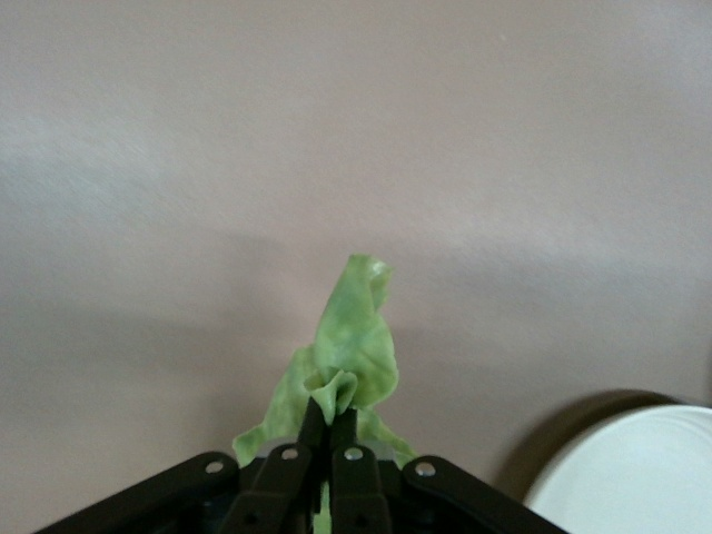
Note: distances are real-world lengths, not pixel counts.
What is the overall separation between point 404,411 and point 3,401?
0.730 feet

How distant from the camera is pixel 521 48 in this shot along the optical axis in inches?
9.73

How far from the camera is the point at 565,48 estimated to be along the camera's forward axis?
25.0 cm

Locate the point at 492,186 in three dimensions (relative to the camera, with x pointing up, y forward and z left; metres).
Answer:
(0.050, 0.254, -0.078)

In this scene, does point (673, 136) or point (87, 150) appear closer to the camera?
point (87, 150)

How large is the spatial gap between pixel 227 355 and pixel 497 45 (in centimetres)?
23.5

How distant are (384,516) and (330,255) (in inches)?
6.73

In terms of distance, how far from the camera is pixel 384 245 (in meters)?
0.250

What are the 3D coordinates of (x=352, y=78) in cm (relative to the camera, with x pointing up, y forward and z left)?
(10.7, 23.7, 0.4)

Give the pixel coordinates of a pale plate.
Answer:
[634, 474]

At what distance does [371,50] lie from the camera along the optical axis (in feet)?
0.777

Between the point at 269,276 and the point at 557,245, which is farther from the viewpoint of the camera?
the point at 557,245

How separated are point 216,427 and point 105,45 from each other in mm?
214

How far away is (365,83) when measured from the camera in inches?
9.38

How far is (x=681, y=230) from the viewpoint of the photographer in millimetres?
273

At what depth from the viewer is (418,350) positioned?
0.850 ft

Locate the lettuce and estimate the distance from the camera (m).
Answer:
(349, 345), 0.146 m

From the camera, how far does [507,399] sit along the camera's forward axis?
0.886 feet
